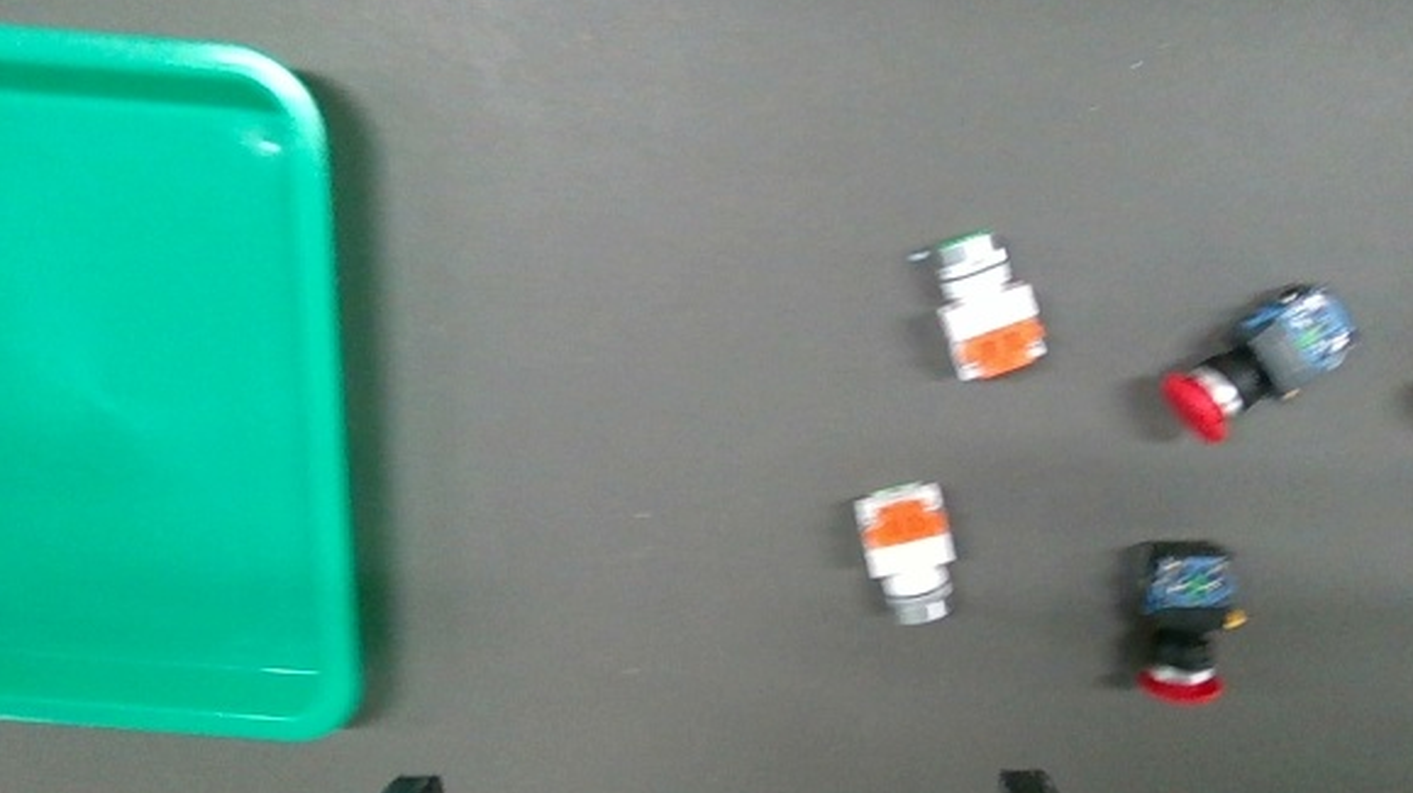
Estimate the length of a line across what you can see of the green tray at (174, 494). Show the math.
True size ≈ 32.9 cm
Edge pixels: (179, 42), (179, 730)
Apparent size = 730 - 42 = 688 px
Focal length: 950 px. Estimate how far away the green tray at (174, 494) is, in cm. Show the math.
Distance = focal length * true size / apparent size = 950 * 32.9 / 688 = 45.4 cm
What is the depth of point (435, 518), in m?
0.474
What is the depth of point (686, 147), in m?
0.424
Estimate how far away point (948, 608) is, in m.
0.480
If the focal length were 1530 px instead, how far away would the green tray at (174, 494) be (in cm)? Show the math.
Distance = focal length * true size / apparent size = 1530 * 32.9 / 688 = 73.2 cm
